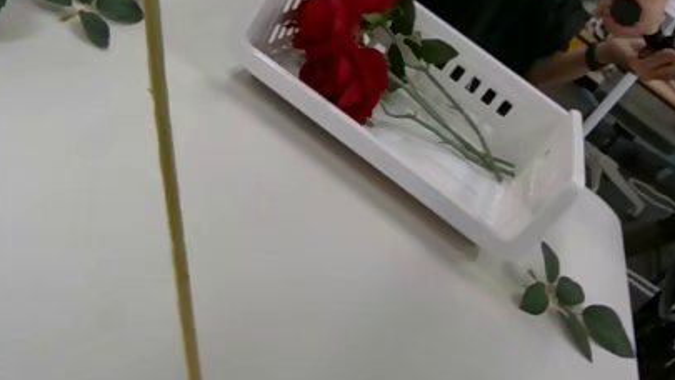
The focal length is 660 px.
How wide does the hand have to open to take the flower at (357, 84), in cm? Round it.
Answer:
7 cm
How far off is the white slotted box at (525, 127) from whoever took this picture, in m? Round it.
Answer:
0.82 m
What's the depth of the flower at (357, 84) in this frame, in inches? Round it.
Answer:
25 in
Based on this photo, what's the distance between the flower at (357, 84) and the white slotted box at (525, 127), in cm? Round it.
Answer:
28 cm
